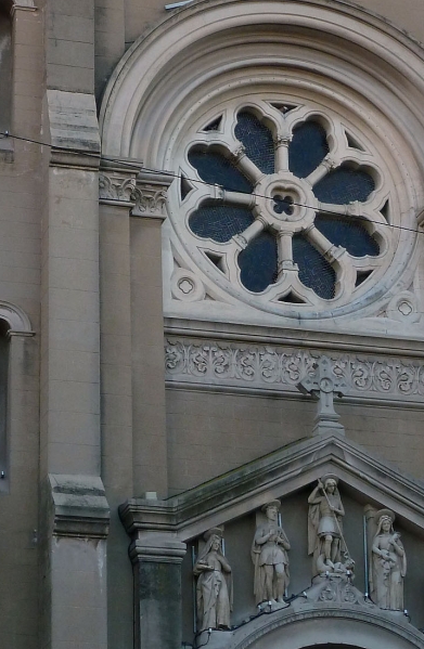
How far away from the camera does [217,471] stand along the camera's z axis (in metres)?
19.4

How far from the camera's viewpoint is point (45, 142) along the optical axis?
1963cm

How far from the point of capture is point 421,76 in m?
21.8

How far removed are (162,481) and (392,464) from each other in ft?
8.77

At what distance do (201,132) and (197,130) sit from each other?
0.05m

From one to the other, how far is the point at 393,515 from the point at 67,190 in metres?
4.85

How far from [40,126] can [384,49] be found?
14.8ft

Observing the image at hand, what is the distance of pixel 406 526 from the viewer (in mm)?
19376

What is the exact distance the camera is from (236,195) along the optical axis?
69.2 ft

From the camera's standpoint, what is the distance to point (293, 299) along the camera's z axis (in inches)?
819

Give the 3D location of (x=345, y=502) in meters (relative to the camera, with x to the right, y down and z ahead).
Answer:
(1.41, 1.88, 19.35)

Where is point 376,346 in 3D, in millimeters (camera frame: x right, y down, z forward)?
(1849, 243, 20537)

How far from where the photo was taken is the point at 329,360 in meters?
20.3

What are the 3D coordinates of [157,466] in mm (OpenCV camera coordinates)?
(-565, 1480, 18993)

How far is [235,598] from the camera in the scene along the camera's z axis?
61.2 ft

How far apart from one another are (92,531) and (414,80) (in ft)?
24.0

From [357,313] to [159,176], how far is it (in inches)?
109

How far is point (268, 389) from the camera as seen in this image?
1992 cm
